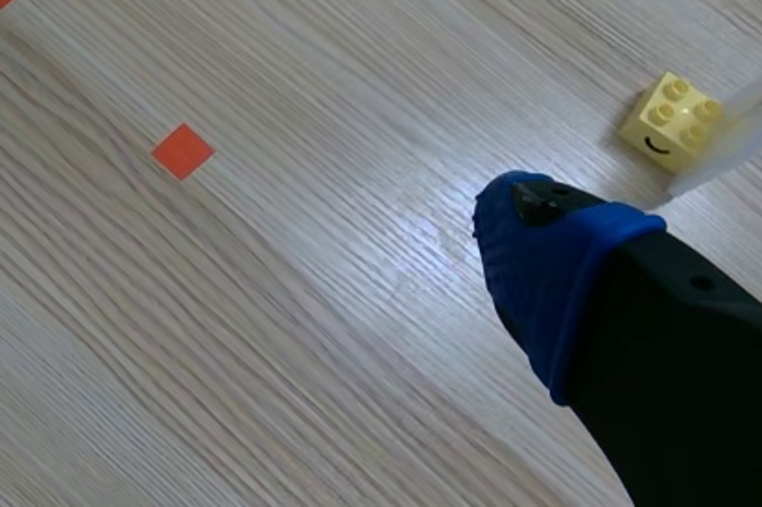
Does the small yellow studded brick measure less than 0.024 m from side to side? Nope.
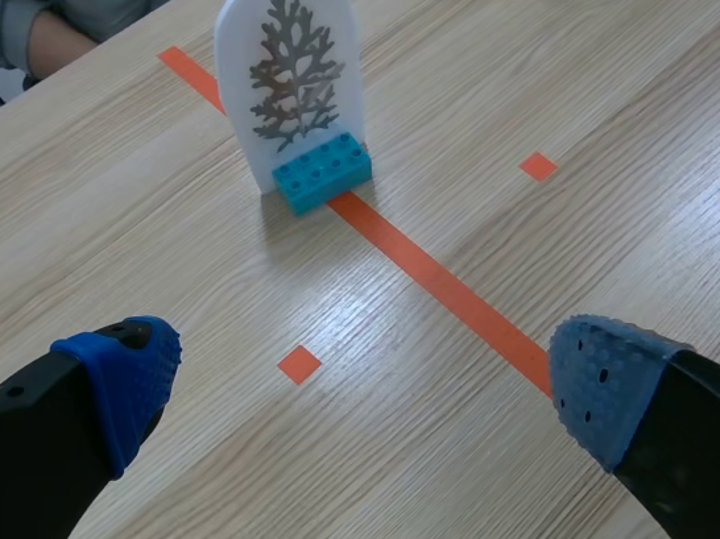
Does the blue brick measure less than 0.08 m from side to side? Yep.
